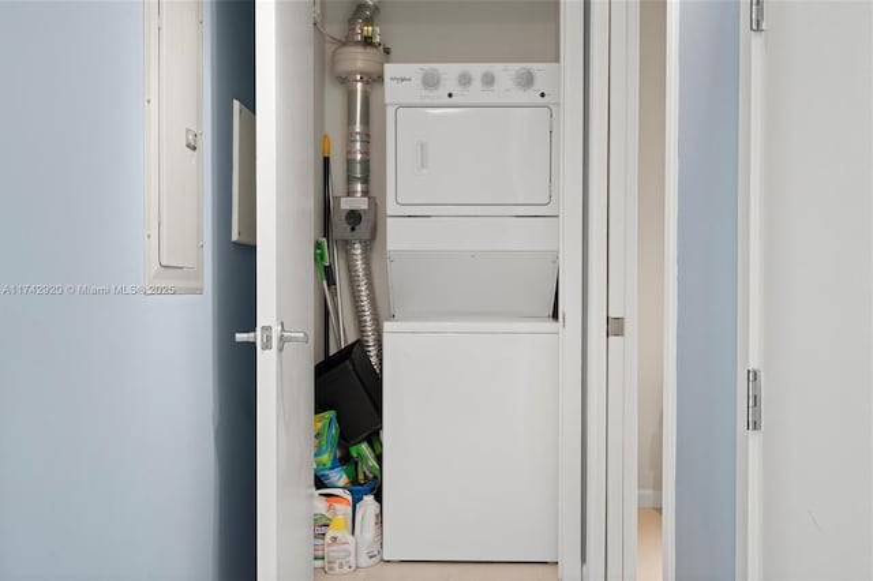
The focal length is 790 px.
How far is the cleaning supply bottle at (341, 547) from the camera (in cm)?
267.8
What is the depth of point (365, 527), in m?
2.762
